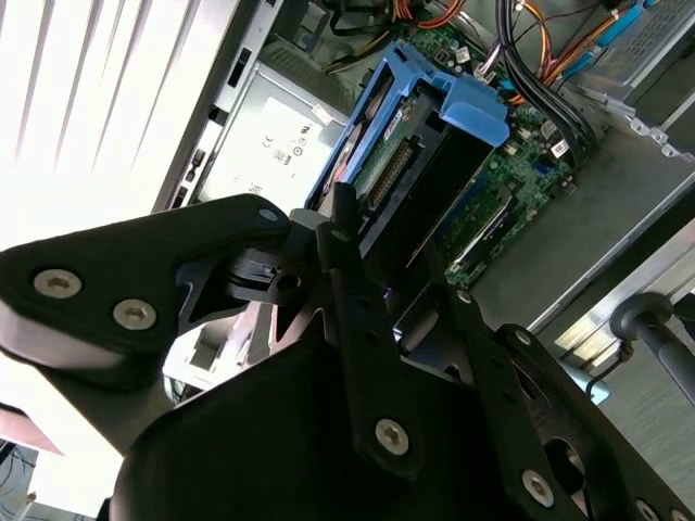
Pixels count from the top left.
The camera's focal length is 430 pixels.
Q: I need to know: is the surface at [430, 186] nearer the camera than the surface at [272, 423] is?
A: No.
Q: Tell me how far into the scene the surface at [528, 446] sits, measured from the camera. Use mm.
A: 77mm.
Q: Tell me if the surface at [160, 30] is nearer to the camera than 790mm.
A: Yes.
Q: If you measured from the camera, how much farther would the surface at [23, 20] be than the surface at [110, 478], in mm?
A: 350mm.
